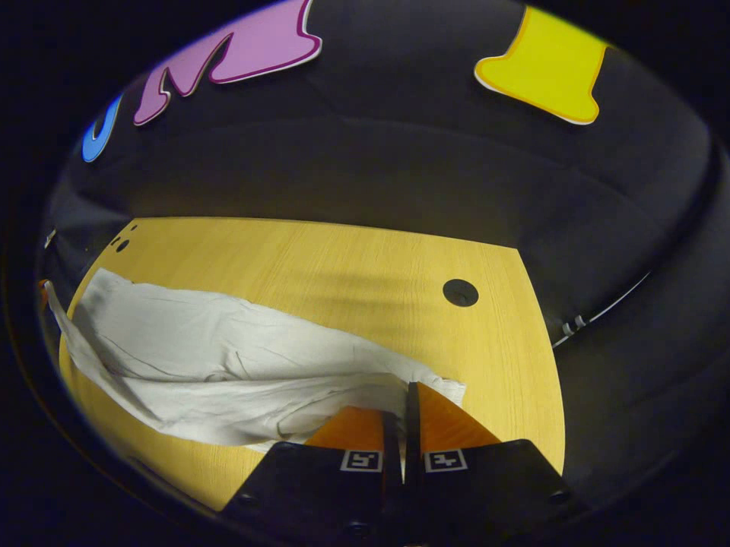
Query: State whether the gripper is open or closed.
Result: Closed, or nearly so
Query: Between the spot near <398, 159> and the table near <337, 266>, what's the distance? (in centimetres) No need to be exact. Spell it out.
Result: Twenty centimetres.
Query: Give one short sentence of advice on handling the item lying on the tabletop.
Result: Lift the fabric slowly by its edges and smooth out the wrinkles before folding it.
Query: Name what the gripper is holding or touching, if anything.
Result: A whitish piece of fabric
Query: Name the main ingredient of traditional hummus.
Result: Chickpeas
